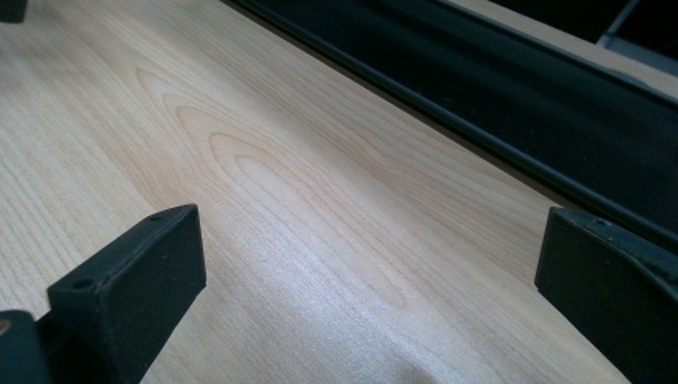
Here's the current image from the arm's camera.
<question>Using depth, how far is pixel column 19, row 303 from pixel column 461, row 319?</question>
<answer>around 21.4 centimetres</answer>
<question>Is pixel column 114, row 32 more than 50 centimetres from where the picture was taken?</question>
<answer>no</answer>
<question>Please report the distance between the lens and pixel column 19, row 303.</question>
<answer>around 15.6 centimetres</answer>
<question>Quick sanity check: pixel column 507, row 279 more than 10 centimetres out from the camera?</question>
<answer>yes</answer>
<question>Which is more close to camera, pixel column 354, row 341 or pixel column 264, row 55?</question>
<answer>pixel column 354, row 341</answer>
<question>Work out how far pixel column 461, row 319 is from the camera's viewpoint.</question>
<answer>around 18.9 centimetres</answer>
<question>Compute the norm of the vector from pixel column 354, row 341 to pixel column 264, row 55.</question>
<answer>around 29.4 centimetres</answer>
<question>Looking at this photo, what's the depth of pixel column 295, row 226?</question>
<answer>around 21.4 centimetres</answer>
